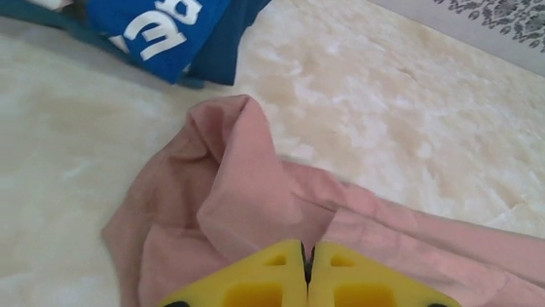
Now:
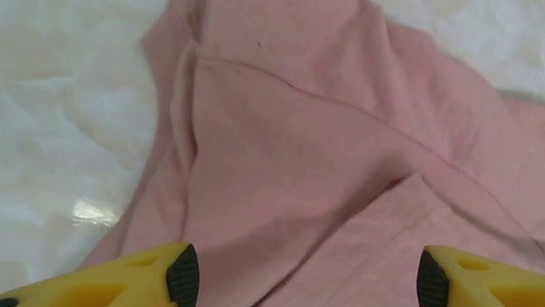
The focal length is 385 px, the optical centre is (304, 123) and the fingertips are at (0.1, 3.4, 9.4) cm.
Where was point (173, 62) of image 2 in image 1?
[135, 247]
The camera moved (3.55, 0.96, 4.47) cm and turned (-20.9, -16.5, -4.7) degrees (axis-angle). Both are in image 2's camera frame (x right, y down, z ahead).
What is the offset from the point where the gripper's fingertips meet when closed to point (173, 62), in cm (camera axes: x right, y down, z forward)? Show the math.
In image 1: (135, 247)
Lens distortion: small
Without the rotation = (135, 247) rotated by (20.9, 16.5, 4.7) degrees = (257, 90)
Shift in x = 257 - 173 = 84 px
Pixels from centre = 257 - 304 = -47 px
Depth = (focal length * move right - pixels from centre * move ahead) / shift = (385 * 3.55 - (-47) * 4.47) / 84 = (1366.75 - (-210.09)) / 84 = 1576.84 / 84 = 18.8 cm
Right of the camera = (x - centre x) * depth / focal length = (173 - 304) * 18.8 / 385 = -6.4 cm
Down from the camera = (y - centre y) * depth / focal length = (62 - 123) * 18.8 / 385 = -3.0 cm
Offset = (right, down, depth) - fingertips = (-6.4, -3.0, 18.8) - (0.1, 3.4, 9.4) = (-6.5, -6.4, 9.4) cm
Between the fingers? no
